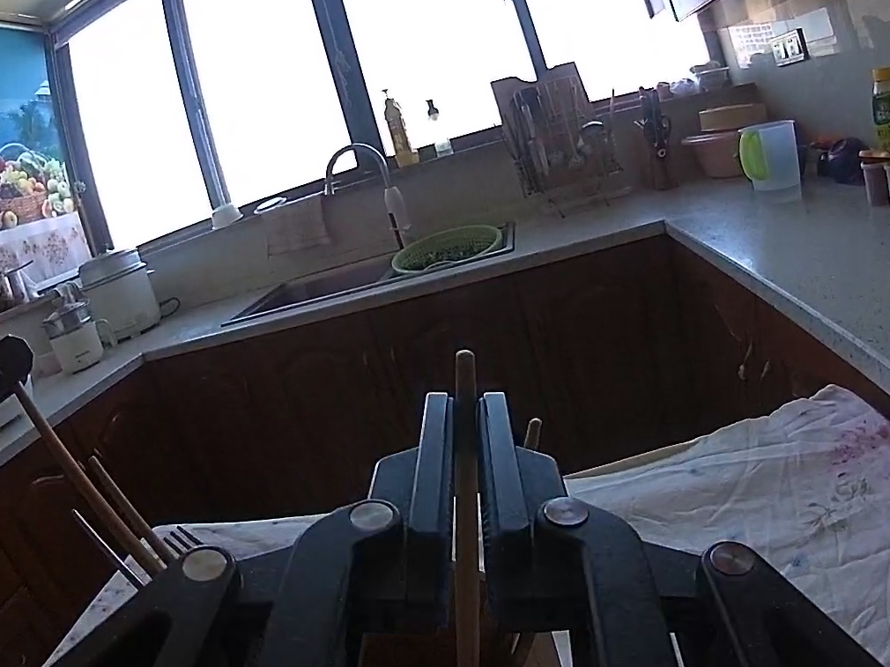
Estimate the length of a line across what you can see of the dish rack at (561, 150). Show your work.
Actual size ≈ 30.5 cm
Edge pixels: (507, 150), (612, 124)
Size in the image = √((612 - 507)² + (150 - 124)²) = 108 px
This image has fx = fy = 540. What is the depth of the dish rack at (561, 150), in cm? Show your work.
Depth = focal length × actual size / size in the image = 540 × 30.5 / 108 = 152.5 cm
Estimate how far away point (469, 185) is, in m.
1.698
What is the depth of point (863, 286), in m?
0.503
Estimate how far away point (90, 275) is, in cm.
157.4
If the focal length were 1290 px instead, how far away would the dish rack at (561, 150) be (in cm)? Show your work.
Depth = focal length × actual size / size in the image = 1290 × 30.5 / 108 = 364.3 cm
